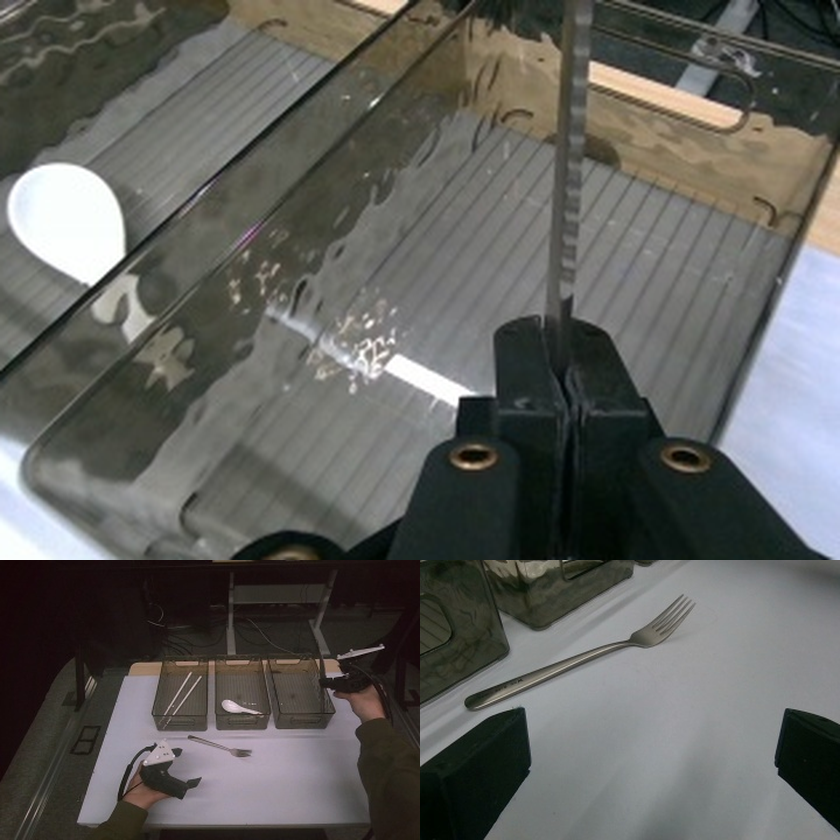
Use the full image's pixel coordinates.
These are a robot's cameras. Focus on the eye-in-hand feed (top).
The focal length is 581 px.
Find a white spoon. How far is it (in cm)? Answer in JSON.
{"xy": [68, 222], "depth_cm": 26.2}
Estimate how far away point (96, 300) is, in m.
0.174
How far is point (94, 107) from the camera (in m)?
0.300
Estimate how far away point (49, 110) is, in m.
0.285
